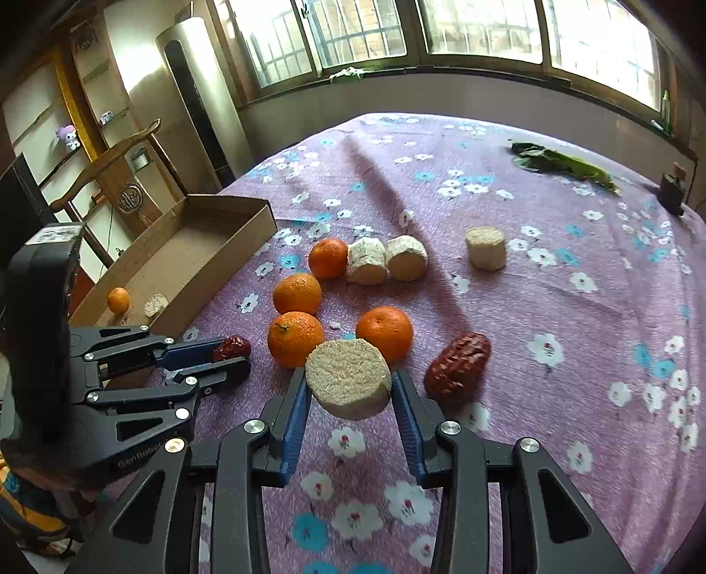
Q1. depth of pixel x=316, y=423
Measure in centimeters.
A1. About 14.8 cm.

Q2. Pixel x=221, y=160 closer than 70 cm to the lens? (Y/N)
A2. N.

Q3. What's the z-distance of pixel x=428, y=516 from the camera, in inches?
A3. Maybe 4.0 in.

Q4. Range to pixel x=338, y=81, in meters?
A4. Around 1.046 m.

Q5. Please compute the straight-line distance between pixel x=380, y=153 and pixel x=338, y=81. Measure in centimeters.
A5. Close to 112.8 cm.

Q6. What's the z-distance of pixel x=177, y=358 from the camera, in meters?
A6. Around 0.158 m.

